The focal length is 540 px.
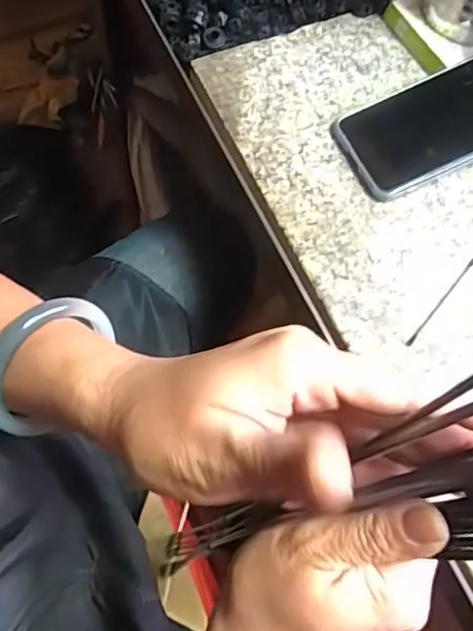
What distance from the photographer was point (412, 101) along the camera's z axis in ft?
1.34

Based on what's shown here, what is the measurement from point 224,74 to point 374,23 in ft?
0.46

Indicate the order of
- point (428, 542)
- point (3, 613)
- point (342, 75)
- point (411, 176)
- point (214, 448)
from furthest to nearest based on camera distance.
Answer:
point (342, 75) > point (411, 176) > point (3, 613) > point (428, 542) > point (214, 448)

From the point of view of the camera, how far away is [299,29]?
0.43m

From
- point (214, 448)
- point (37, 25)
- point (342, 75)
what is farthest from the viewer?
point (37, 25)

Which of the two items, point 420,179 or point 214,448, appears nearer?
point 214,448

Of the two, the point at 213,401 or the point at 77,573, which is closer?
the point at 213,401

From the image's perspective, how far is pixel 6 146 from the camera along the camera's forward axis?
1215 millimetres

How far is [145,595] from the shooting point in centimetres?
34.3

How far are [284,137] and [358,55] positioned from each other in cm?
10.9

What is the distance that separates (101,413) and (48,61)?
1.17m

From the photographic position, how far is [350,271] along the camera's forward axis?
36.5cm

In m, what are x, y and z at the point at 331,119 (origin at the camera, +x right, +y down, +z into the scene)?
(0.073, -0.152, 0.406)

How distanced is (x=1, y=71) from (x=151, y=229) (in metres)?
0.90

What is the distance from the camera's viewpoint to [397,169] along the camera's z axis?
0.38 m

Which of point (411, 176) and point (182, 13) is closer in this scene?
point (411, 176)

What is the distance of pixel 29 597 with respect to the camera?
0.27 metres

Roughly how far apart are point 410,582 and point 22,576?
17.4 centimetres

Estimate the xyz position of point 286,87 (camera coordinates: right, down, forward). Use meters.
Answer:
(0.039, -0.182, 0.413)

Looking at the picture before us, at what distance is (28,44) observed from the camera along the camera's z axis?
1.11 m

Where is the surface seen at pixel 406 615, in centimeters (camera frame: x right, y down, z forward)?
(6.3, 11.0, 21.4)

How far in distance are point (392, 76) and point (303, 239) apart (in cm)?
17.2

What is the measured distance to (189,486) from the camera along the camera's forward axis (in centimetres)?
17.8
